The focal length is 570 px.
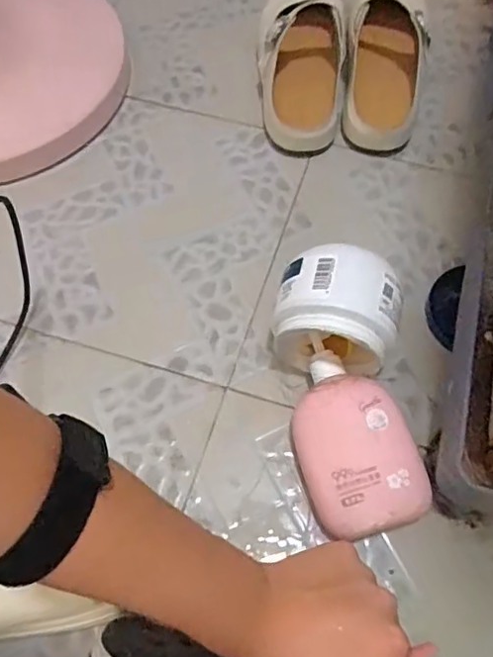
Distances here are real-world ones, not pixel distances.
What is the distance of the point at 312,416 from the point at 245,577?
6.35 inches

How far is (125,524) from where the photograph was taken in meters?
0.24

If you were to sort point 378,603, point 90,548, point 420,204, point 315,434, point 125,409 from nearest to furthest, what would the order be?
point 90,548, point 378,603, point 315,434, point 125,409, point 420,204

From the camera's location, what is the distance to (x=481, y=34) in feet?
2.23

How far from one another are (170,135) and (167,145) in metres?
0.02

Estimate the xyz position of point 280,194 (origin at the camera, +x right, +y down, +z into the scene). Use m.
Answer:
(0.036, -0.140, 0.592)

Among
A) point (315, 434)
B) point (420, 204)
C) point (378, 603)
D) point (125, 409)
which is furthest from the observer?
point (420, 204)

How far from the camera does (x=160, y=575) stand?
0.859 ft

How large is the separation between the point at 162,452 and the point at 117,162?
0.32 metres

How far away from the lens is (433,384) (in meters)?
0.49

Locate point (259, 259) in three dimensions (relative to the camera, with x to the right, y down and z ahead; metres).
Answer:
(0.013, -0.067, 0.555)

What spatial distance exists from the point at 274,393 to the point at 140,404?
11.6cm

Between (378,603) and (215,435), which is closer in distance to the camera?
(378,603)

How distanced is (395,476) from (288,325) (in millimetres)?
136

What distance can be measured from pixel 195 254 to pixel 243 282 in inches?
2.23

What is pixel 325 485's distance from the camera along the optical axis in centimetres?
42.2

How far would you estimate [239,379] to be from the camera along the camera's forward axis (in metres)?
0.50

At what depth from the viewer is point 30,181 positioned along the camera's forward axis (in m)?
0.60

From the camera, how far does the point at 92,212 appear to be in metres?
0.58

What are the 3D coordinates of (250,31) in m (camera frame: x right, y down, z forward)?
(0.006, -0.370, 0.708)

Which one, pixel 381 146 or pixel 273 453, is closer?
pixel 273 453

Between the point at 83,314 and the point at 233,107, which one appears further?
the point at 233,107

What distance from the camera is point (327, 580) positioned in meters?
0.32
